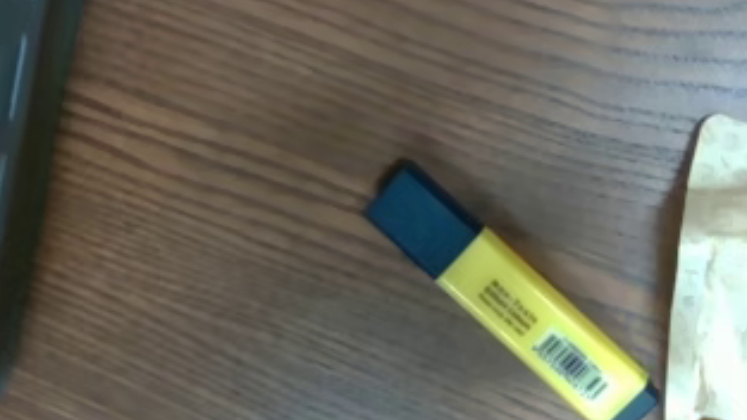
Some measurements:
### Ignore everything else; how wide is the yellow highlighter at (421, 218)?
2.5 cm.

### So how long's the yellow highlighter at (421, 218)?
11.4 cm.

